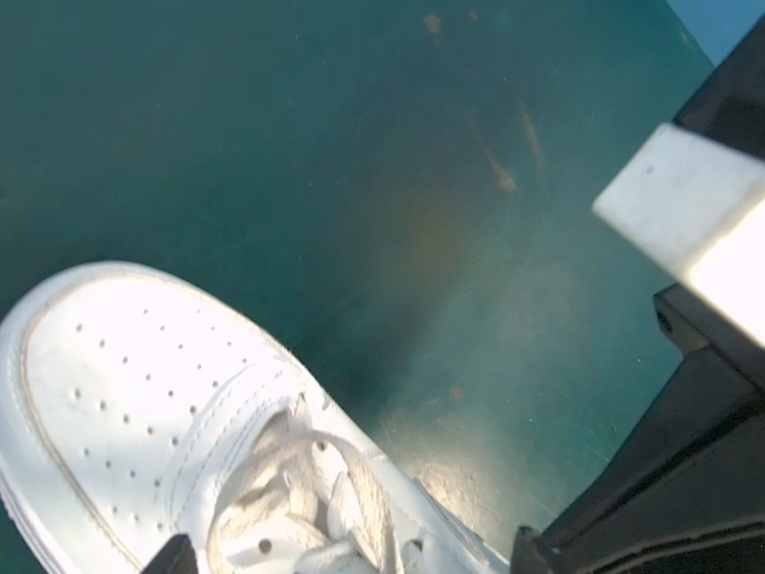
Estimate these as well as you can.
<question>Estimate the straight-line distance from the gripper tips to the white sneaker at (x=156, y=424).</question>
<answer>7.3 centimeters.</answer>
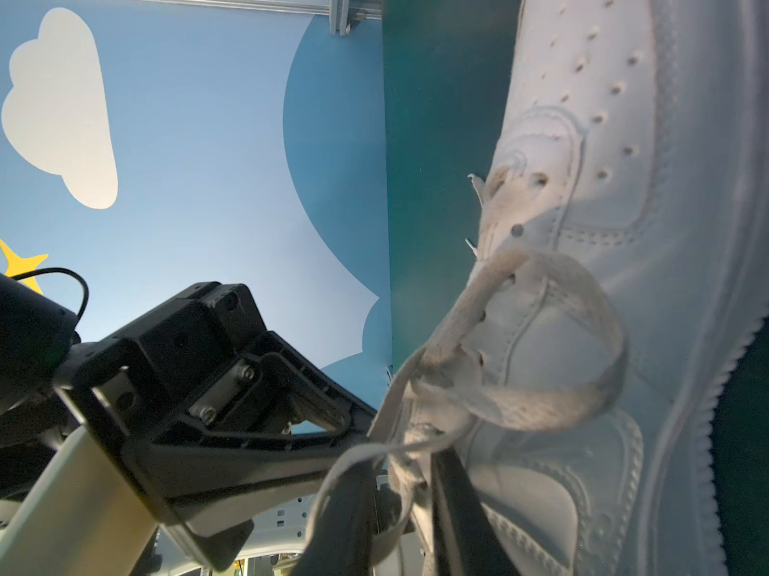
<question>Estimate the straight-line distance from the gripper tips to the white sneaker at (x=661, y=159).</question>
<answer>9.8 centimeters.</answer>
